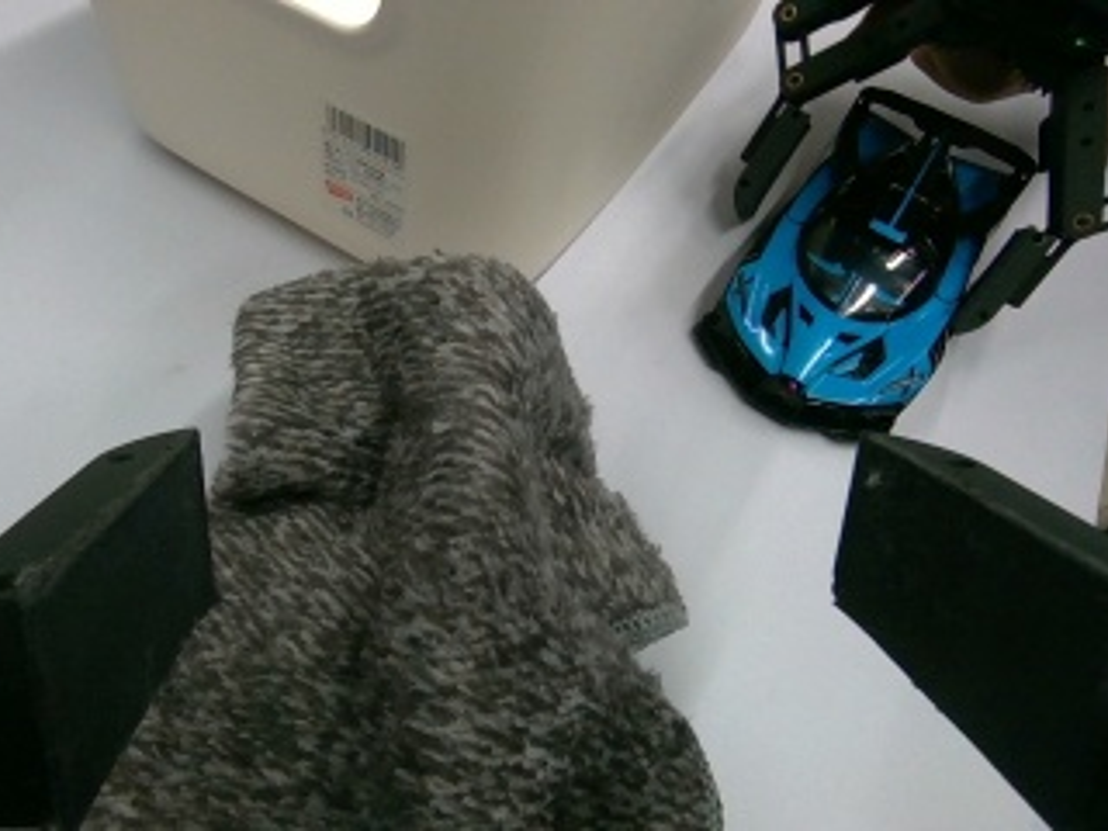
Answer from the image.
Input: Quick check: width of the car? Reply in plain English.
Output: Somewhere near 2.5 in.
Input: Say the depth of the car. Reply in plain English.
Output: Looks like 9.0 in.
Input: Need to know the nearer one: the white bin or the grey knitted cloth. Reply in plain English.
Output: The grey knitted cloth is in front.
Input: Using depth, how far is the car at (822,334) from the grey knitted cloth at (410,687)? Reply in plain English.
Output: My estimate is 7.2 in.
